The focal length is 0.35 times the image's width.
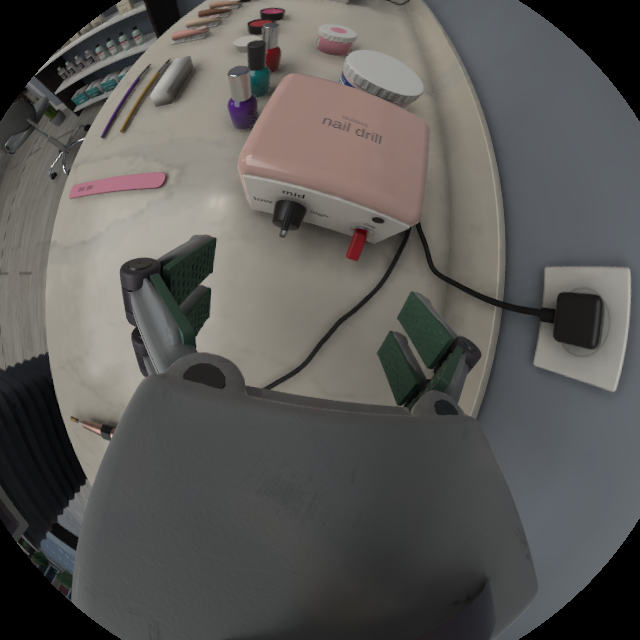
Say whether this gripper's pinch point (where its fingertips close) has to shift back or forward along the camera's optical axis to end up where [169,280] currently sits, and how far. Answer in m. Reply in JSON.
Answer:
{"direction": "back", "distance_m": 0.061}

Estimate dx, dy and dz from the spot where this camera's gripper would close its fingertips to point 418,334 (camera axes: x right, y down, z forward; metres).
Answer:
(0.059, 0.018, -0.017)

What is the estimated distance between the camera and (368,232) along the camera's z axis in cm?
17.8

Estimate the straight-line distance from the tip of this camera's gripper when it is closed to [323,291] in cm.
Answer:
9.2

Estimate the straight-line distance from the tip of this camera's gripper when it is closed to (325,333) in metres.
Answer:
0.10

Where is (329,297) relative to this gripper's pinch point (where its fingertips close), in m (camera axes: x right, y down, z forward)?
(0.016, -0.012, 0.091)

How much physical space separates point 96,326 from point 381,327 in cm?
33.0

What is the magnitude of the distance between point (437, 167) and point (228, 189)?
10.27 inches

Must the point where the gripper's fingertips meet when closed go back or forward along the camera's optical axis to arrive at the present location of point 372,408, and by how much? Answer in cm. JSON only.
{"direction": "back", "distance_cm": 8.0}

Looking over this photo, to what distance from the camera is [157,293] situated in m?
0.05

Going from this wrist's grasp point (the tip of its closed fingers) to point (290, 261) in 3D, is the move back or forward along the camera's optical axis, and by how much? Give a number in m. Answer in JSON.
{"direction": "forward", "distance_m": 0.080}

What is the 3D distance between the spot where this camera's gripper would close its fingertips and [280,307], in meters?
0.09

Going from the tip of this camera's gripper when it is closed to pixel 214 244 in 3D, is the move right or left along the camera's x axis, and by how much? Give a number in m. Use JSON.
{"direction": "left", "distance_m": 0.047}

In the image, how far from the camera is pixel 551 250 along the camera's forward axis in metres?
0.12

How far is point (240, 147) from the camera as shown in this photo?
0.597ft

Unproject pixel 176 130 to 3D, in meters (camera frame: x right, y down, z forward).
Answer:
(-0.168, -0.222, 0.161)

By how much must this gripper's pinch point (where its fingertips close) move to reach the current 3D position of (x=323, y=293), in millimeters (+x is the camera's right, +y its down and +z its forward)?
(10, -16, 90)

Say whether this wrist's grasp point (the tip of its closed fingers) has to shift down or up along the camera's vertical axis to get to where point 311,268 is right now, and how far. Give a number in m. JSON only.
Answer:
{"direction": "up", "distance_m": 0.039}

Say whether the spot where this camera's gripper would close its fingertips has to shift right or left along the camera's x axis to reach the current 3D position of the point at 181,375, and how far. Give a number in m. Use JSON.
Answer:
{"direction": "left", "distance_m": 0.018}

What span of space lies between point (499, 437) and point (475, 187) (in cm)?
26.7
